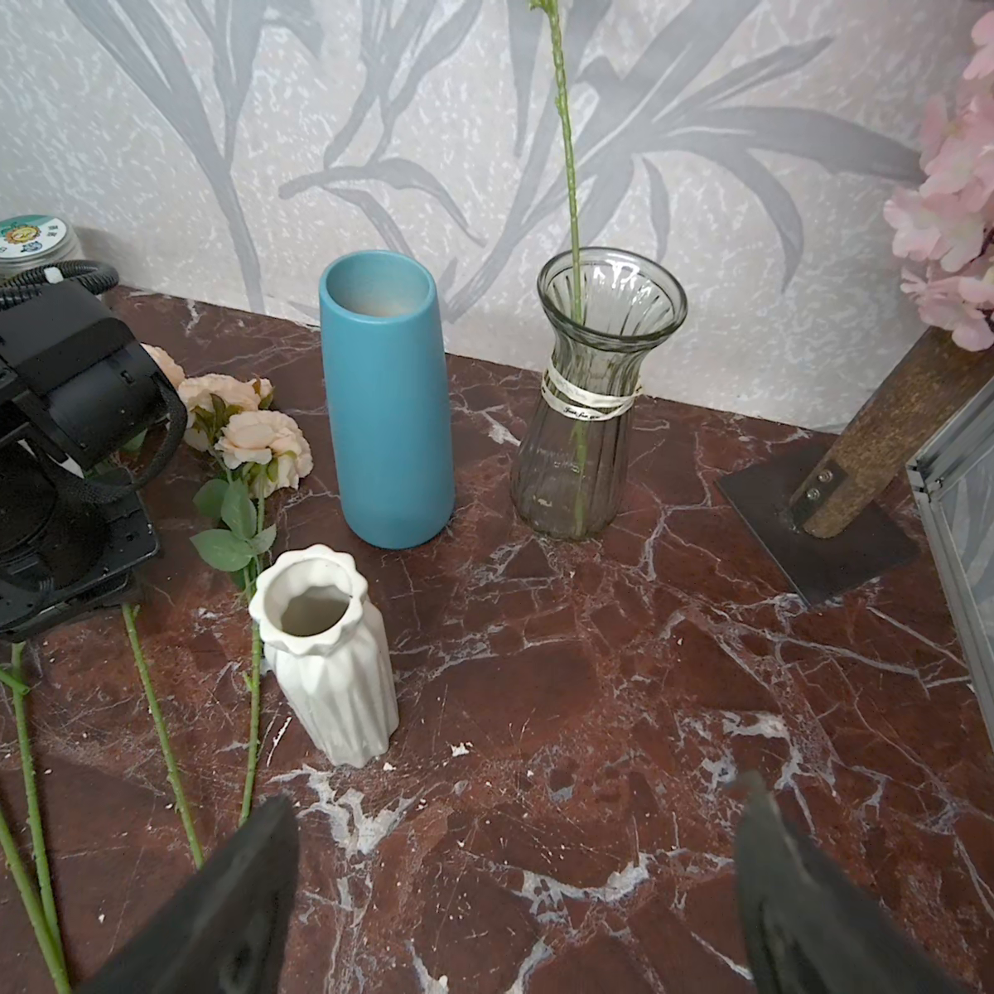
Aiming the tool tip at the teal cylinder vase at column 385, row 370 without moving forward requires 8.3 cm left and 0.1 cm up.
Seen from the wrist camera, the marble at column 623, row 668 is offset from the fingertips by 8.5 cm right.
The marble at column 623, row 668 lies ahead of the gripper tips, along the gripper axis, by 28.4 cm.
